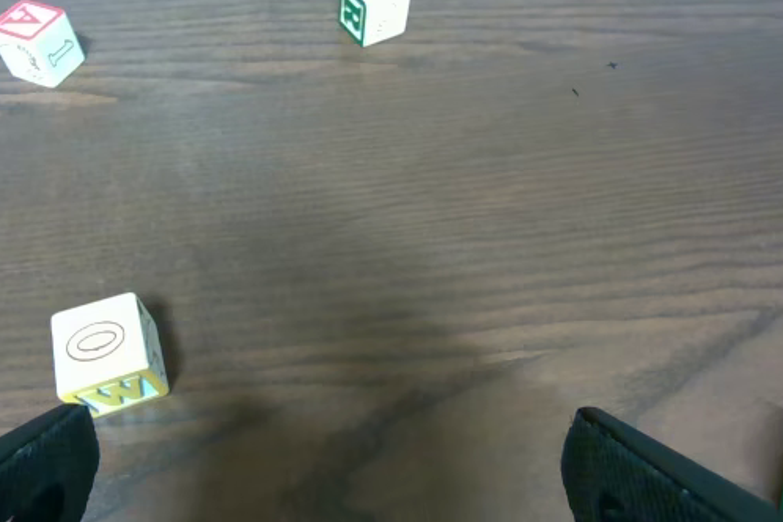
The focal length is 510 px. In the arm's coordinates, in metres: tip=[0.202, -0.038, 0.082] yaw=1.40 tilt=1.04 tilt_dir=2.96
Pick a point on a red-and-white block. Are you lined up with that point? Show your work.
Red-and-white block: pixel (30, 32)
Spot straight below the gripper: (317, 503)
Offset right in the image ≈ -0.152 m
Offset up in the image ≈ 0.214 m
Image right, in the arm's axes = (cos(yaw), sin(yaw)) = (cos(1.40), sin(1.40)) = (0.170, 0.985)
Image up, in the arm's axes = (-sin(yaw), cos(yaw)) = (-0.985, 0.170)
Move = offset right * image right + offset up * image up = -0.152 * (0.170, 0.985) + 0.214 * (-0.985, 0.170) = (-0.237, -0.113) m
Goal = tip + move = (0.202, -0.038) + (-0.237, -0.113) = (-0.035, -0.151) m
Distance to move = sqrt((-0.237)^2 + (-0.113)^2) = 0.263 m
Lined up (within 0.02 m)? 0.263 >= 0.02, so no
